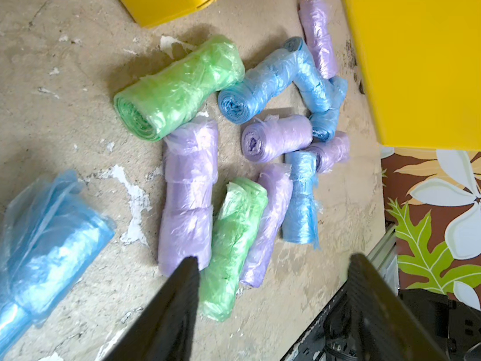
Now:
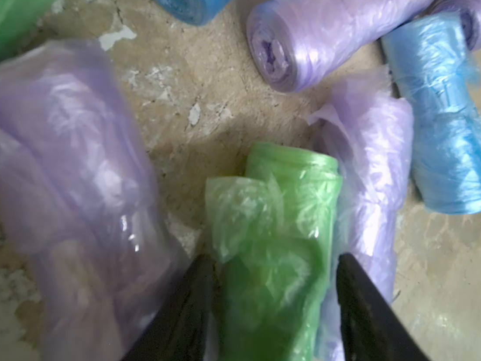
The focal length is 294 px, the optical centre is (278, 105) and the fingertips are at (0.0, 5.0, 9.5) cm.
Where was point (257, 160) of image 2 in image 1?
[240, 183]
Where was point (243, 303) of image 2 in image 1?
[224, 237]
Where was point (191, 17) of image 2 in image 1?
[235, 120]
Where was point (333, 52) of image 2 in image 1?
[276, 152]
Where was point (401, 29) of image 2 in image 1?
[294, 153]
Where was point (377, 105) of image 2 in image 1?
[283, 179]
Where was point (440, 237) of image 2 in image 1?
[284, 261]
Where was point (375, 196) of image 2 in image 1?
[275, 214]
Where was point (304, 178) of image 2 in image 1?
[257, 194]
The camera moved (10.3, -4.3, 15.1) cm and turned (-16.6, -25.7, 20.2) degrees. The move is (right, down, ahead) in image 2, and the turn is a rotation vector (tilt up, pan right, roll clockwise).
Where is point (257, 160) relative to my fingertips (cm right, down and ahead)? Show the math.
Match in image 1: (240, 183)
Lens distortion: small
Without the rotation = (240, 183) rotated by (16.6, 25.7, -20.2) degrees = (388, 83)
Shift in x = 388 - 257 = 131 px
Pixels from centre = 388 - 278 = 110 px
Depth = (focal length × move right - pixels from centre × move ahead) / shift = (294 × 10.3 - 110 × 15.1) / 131 = (3028.2 - 1661) / 131 = 1367.2 / 131 = 10.4 cm
Right of the camera ≈ -0.7 cm
Down from the camera ≈ 1.8 cm
Offset = (right, down, depth) - fingertips = (-0.7, 1.8, 10.4) - (0.0, 5.0, 9.5) = (-0.7, -3.2, 0.9) cm
Would the fingertips close on that exact spot? no
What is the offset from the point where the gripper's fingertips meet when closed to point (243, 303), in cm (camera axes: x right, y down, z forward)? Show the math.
Match in image 1: (224, 237)
Lens distortion: small
Without the rotation = (224, 237) rotated by (16.6, 25.7, -20.2) degrees = (389, 135)
Shift in y = 135 - 303 = -168 px
Pixels from centre = 135 - 105 = 30 px
Depth = (focal length × move down - pixels from centre × move ahead) / shift = (294 × (-4.3) - 30 × 15.1) / (-168) = (-1264.2 - 453) / (-168) = -1717.2 / (-168) = 10.2 cm
Right of the camera ≈ -1.2 cm
Down from the camera ≈ 6.4 cm
Offset = (right, down, depth) - fingertips = (-1.2, 6.4, 10.2) - (0.0, 5.0, 9.5) = (-1.2, 1.4, 0.7) cm
Would the fingertips close on that exact spot? maybe
